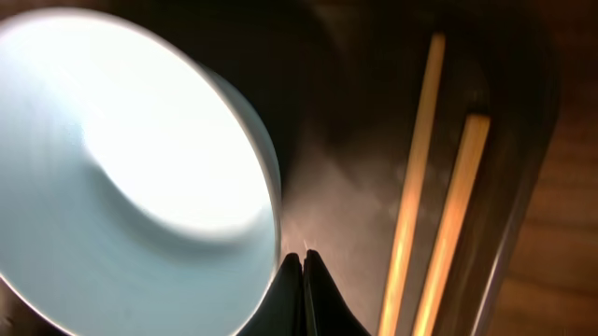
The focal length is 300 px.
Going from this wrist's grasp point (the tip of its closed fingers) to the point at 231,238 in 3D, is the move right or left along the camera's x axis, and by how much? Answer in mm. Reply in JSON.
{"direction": "left", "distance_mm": 30}

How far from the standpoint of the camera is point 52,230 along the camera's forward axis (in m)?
0.130

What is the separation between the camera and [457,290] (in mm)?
132

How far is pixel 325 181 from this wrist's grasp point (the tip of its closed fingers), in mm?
48

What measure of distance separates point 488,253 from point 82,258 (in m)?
0.176

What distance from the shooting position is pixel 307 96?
123mm

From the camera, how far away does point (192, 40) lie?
0.411 ft

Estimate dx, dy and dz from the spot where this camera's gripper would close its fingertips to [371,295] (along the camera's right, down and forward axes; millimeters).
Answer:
(36, 26, 48)

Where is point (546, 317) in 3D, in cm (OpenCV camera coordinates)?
(10.9, 6.6, 13.2)

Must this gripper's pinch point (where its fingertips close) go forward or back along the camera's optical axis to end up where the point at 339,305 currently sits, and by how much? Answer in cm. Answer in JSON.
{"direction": "back", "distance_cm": 3.3}

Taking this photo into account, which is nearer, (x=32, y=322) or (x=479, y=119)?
(x=479, y=119)

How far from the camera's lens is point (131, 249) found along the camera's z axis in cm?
14.4

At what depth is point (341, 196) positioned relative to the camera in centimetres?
13.2

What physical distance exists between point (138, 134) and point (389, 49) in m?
0.109

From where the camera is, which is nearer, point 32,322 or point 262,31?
point 262,31

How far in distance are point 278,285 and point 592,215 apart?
0.420ft

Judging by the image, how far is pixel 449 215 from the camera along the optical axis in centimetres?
12.1

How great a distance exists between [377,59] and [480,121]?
0.044 m

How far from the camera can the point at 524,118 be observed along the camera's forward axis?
11.0cm

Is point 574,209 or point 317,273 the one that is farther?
point 574,209

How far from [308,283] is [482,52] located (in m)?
0.099

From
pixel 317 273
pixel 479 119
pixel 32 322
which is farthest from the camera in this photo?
pixel 32 322

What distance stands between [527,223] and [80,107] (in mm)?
191

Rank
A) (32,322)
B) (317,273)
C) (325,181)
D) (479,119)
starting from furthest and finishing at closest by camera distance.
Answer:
(32,322), (325,181), (479,119), (317,273)

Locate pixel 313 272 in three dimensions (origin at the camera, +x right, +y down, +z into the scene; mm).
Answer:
(4, 27, 77)

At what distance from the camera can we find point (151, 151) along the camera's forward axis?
0.134 m

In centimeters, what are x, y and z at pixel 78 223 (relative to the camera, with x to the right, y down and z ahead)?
(-9.9, 2.6, 13.7)
